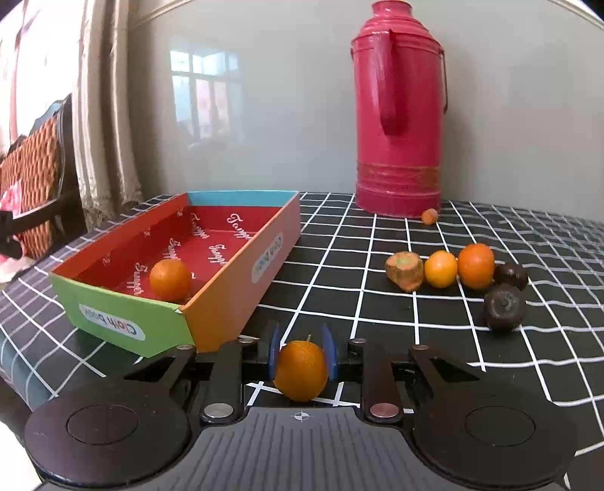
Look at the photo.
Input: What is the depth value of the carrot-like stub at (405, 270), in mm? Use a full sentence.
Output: The range from the camera to the carrot-like stub at (405, 270) is 222 mm.
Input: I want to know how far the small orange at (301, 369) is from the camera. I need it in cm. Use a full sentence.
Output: The camera is separated from the small orange at (301, 369) by 11.1 cm.
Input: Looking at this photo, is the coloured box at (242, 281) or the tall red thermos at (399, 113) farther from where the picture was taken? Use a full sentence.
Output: Of the coloured box at (242, 281) and the tall red thermos at (399, 113), the one with the larger depth is the tall red thermos.
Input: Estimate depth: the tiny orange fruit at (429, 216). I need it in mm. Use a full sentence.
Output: Relative to the camera, the tiny orange fruit at (429, 216) sits at a depth of 359 mm.
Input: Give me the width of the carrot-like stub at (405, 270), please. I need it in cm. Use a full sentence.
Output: The physical width of the carrot-like stub at (405, 270) comes out to 3.4 cm.
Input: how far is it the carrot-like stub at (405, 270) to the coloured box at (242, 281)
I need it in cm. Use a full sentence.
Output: The 3D distance between the carrot-like stub at (405, 270) and the coloured box at (242, 281) comes to 13.0 cm.
